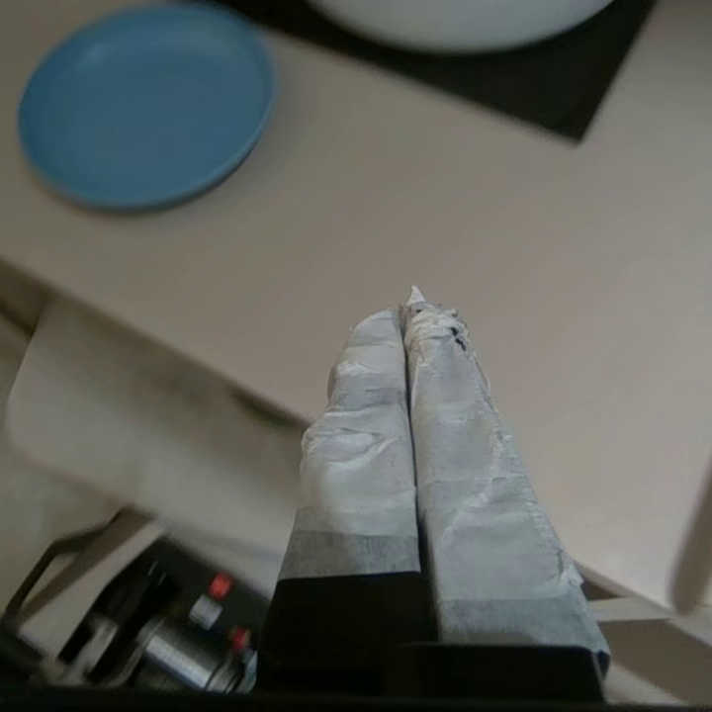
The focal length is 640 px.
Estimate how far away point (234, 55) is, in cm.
46.6
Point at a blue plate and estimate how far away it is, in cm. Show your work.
Pixel: (147, 95)
Opposite edges: (22, 148), (271, 65)
Size in pixels = sqrt((271 - 22)**2 + (148 - 65)**2) = 262 px
Physical size ~ 18.3 cm
Distance = focal length * physical size / size in pixels = 640 * 18.3 / 262 = 44.7 cm
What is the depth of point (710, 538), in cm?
32.7
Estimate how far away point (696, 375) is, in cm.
36.6
